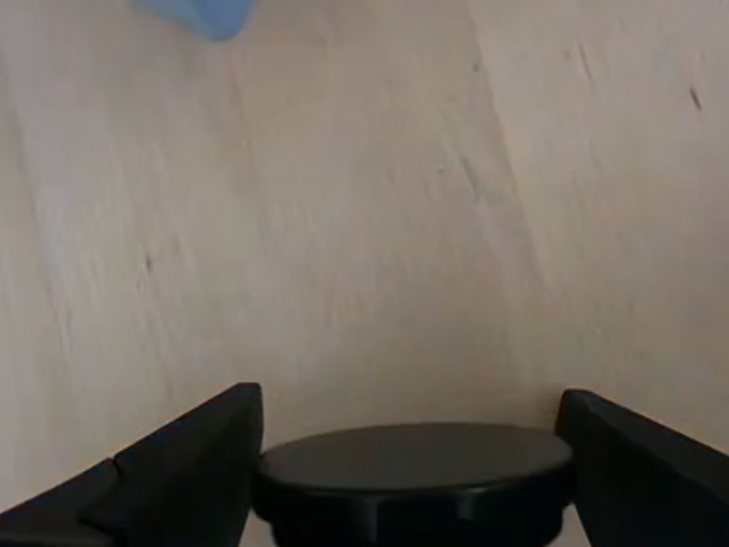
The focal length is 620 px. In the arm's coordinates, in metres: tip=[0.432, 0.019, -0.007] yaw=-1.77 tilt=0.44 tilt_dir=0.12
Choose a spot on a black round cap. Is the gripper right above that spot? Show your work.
Black round cap: at (413, 485)
Spot straight below the gripper: (408, 412)
Gap right in the picture ≈ 0.003 m
Gap up in the picture ≈ -0.005 m
Picture right, in the arm's axes = (cos(yaw), sin(yaw)) = (cos(-1.77), sin(-1.77)) = (-0.198, -0.980)
Picture up, in the arm's axes = (-sin(yaw), cos(yaw)) = (0.980, -0.198)
Move = gap right * picture right + gap up * picture up = 0.003 * (-0.198, -0.980) + (-0.005) * (0.980, -0.198) = (-0.005, -0.002) m
Target = tip + move = (0.432, 0.019) + (-0.005, -0.002) = (0.427, 0.017) m
Distance to move = sqrt((-0.005)^2 + (-0.002)^2) = 0.005 m
Lined up (within 0.02 m)? 0.005 < 0.02, so yes
